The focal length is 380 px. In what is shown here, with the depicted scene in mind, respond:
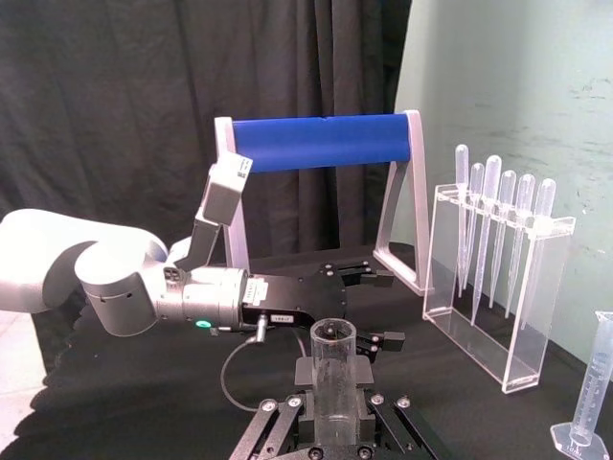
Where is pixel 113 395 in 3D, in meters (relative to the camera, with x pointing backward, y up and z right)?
(-0.414, -0.177, -0.218)

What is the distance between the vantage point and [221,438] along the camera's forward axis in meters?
0.36

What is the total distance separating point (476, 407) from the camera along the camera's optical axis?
383 millimetres

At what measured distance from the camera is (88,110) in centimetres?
106.9

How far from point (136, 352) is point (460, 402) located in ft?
1.29

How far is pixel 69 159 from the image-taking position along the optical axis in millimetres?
1102

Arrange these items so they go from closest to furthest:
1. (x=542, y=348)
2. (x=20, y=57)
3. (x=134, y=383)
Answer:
1. (x=542, y=348)
2. (x=134, y=383)
3. (x=20, y=57)

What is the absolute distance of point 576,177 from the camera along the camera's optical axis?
715 millimetres

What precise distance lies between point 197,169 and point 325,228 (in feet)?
1.45

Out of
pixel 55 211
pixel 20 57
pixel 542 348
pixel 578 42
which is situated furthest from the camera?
pixel 55 211

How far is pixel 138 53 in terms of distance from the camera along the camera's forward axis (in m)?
1.04

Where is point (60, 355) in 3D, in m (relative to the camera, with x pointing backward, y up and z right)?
(-0.485, -0.155, -0.324)

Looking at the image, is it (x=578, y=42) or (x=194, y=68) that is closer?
(x=578, y=42)

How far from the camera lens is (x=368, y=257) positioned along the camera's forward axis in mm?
744

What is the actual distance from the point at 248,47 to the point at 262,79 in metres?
0.09

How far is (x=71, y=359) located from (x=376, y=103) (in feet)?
2.49

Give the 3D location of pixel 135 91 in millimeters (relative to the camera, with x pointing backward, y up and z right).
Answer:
(-1070, 413, -499)

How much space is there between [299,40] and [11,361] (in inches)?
63.83

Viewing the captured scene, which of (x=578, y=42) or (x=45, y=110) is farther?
(x=45, y=110)

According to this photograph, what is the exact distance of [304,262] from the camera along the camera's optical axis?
73.4cm

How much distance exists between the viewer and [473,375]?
427mm

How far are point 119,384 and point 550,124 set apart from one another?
873 mm

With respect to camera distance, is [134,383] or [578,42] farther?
[578,42]
